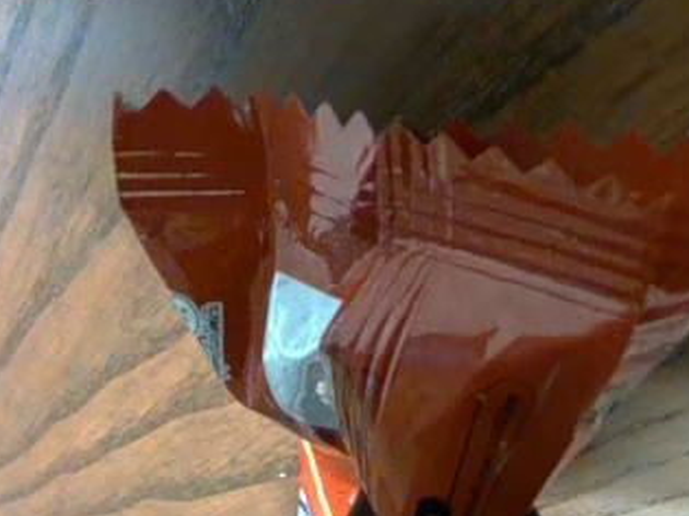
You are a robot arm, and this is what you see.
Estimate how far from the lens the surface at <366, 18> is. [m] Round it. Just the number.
0.07
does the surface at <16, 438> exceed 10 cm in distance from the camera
Yes.
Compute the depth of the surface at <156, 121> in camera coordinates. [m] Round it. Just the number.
0.07
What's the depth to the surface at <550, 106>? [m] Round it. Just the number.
0.06
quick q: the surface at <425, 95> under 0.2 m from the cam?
Yes.
